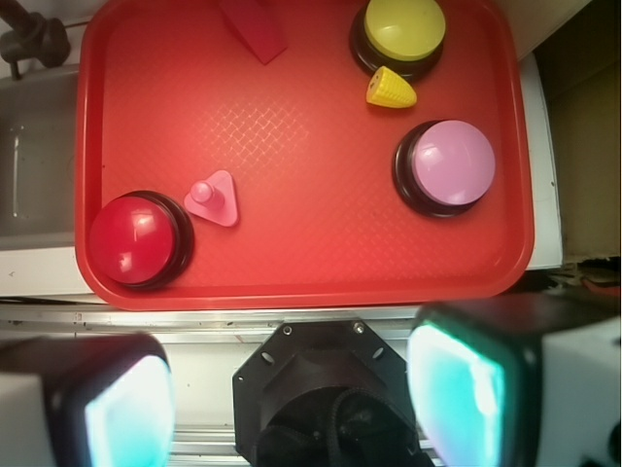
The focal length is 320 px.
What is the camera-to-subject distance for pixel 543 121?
0.308m

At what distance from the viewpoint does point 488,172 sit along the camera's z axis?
0.851 ft

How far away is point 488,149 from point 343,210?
0.131 m

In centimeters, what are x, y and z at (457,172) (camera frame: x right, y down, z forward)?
(13.3, -5.4, 25.8)

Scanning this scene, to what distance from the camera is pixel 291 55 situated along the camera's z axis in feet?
0.951

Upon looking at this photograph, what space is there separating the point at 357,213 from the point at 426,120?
0.110 metres

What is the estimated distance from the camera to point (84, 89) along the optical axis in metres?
0.268

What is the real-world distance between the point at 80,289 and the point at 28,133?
0.519 feet

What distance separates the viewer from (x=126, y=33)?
284 millimetres

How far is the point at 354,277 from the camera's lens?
0.286 metres

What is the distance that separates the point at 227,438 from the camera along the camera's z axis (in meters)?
0.274

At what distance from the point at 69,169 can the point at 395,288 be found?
1.026ft

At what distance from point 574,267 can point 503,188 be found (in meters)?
0.112

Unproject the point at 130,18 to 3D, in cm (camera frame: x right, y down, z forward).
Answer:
(-15.6, -20.8, 28.5)

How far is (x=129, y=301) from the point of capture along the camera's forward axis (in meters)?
0.264

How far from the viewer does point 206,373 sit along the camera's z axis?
276 millimetres

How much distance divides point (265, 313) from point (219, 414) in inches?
3.90

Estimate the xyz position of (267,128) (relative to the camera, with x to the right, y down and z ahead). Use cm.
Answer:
(-2.5, -9.8, 28.7)
